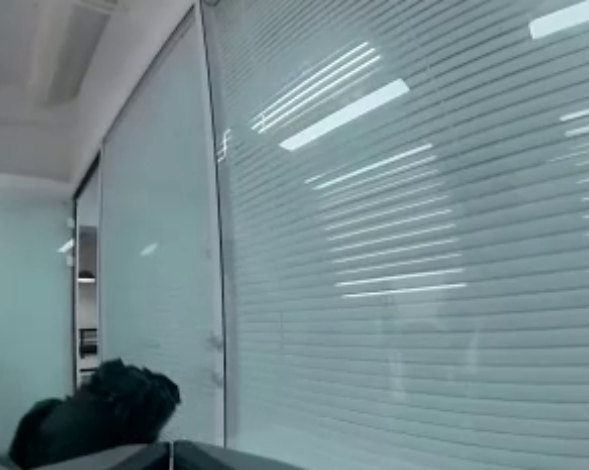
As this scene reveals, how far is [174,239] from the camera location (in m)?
0.954

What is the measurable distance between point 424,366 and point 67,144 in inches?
124.87

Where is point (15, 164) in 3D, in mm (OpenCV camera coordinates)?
(-2303, -762, 1923)

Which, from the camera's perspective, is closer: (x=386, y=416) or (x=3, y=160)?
(x=386, y=416)

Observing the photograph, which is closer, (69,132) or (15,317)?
(15,317)

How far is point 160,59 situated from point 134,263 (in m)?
0.941

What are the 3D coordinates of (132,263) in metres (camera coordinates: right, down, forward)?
(-0.677, 0.103, 1.162)

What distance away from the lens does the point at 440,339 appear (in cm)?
44.8

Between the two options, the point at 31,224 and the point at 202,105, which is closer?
the point at 202,105

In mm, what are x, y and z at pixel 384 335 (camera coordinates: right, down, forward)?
(153, 158, 503)

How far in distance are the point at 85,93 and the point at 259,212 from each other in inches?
101.10

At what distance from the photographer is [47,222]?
79.36 inches

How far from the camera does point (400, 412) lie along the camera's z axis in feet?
1.494

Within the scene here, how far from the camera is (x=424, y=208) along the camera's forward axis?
50.1 centimetres

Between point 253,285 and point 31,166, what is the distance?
263.9cm

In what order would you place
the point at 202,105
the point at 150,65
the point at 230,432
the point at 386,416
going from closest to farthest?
the point at 386,416, the point at 230,432, the point at 202,105, the point at 150,65

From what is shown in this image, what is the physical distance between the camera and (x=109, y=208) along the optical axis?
1.453 m

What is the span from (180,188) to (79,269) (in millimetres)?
1837

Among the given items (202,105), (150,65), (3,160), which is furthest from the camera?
(3,160)

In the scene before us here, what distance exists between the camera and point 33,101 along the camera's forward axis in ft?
7.151

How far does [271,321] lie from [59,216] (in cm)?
244.8

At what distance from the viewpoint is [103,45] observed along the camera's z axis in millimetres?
1965

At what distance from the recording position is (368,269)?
54.3cm
